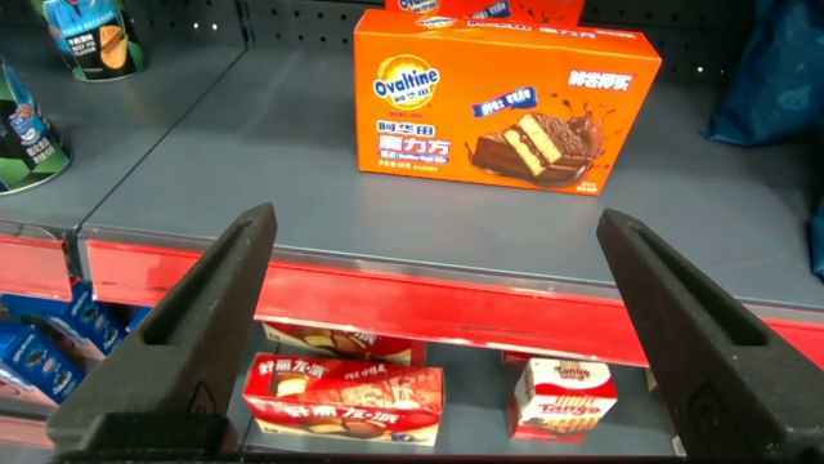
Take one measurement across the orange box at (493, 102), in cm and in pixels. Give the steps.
Physical size: about 17.9 cm
Edges: (355, 90), (635, 115)
Size in the image = sqrt((635 - 355)^2 + (115 - 90)^2) = 281 px
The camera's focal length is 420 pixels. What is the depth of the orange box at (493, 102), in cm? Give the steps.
Distance = focal length * physical size / size in the image = 420 * 17.9 / 281 = 26.8 cm
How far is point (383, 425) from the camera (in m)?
0.537
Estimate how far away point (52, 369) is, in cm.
55.3
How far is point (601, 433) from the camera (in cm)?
59.6
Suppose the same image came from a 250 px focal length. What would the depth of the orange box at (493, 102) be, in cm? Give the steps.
Distance = focal length * physical size / size in the image = 250 * 17.9 / 281 = 15.9 cm
